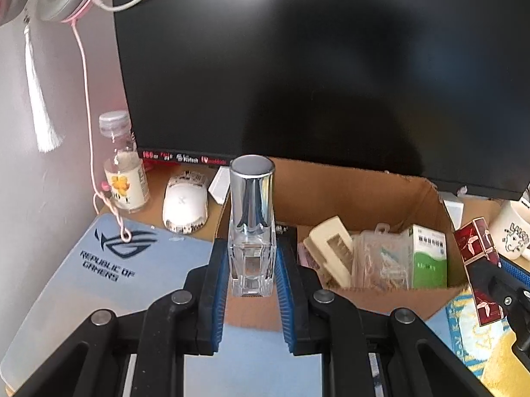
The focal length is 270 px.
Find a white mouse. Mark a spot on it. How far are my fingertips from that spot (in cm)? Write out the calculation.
Where the fingertips would meet: pixel (251, 247), depth ≈ 13.1 cm
White mouse: pixel (185, 206), depth ≈ 34.3 cm
Forward = object depth - fingertip depth = 34.3 - 13.1 = 21.2 cm
Right of the fingertips ≈ -8.8 cm
Down from the fingertips ≈ 0.2 cm
Straight-line distance = √(forward² + right² + down²) = √(21.2² + (-8.8)² + 0.2²) = 23.0 cm
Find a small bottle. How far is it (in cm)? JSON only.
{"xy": [125, 173], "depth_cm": 31.5}
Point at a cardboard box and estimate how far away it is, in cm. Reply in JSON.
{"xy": [311, 192], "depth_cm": 31.2}
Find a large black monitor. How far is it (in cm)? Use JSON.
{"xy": [407, 35], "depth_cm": 18.7}
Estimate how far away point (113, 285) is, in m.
0.26
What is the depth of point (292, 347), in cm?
6.7
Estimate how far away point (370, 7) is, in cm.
17.9
